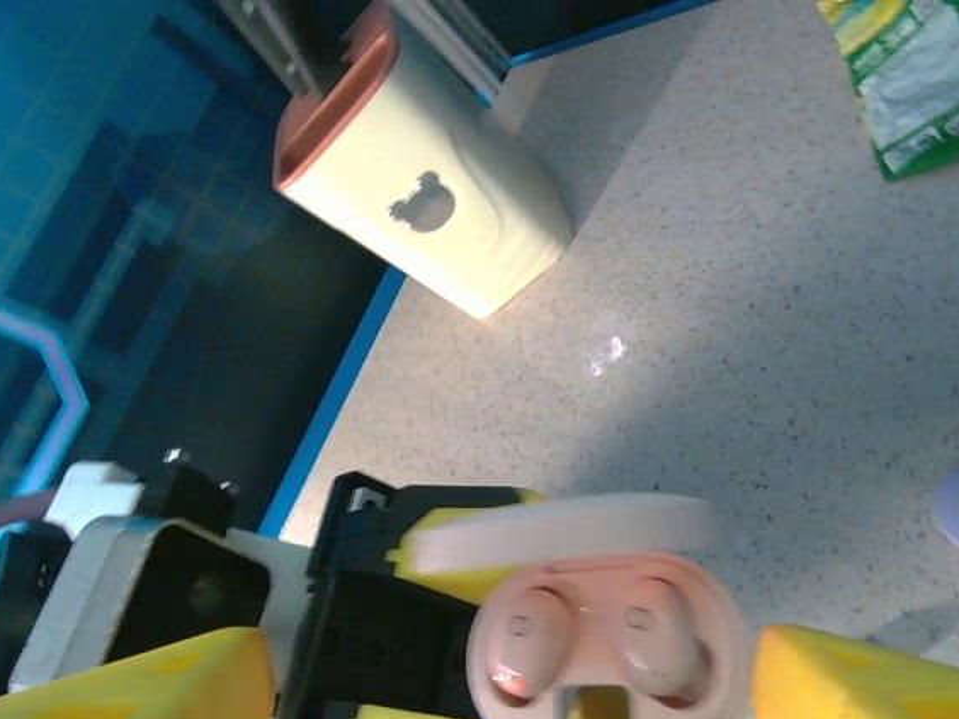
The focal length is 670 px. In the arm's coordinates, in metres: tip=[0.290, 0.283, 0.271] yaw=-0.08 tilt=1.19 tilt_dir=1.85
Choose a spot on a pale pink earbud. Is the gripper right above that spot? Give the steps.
Pale pink earbud: at (526, 650)
Spot straight below the gripper: (663, 706)
Gap right in the picture ≈ -0.024 m
Gap up in the picture ≈ 0.012 m
Picture right, in the arm's axes = (cos(yaw), sin(yaw)) = (cos(-0.08), sin(-0.08)) = (0.997, -0.080)
Picture up, in the arm's axes = (-sin(yaw), cos(yaw)) = (0.080, 0.997)
Move = gap right · picture right + gap up · picture up = -0.024 · (0.997, -0.080) + 0.012 · (0.080, 0.997) = (-0.023, 0.014) m
Target = tip + move = (0.290, 0.283) + (-0.023, 0.014) = (0.267, 0.297) m
Distance to move = √((-0.023)² + 0.014²) = 0.027 m
Lined up (within 0.02 m)? 0.027 ≥ 0.02, so no
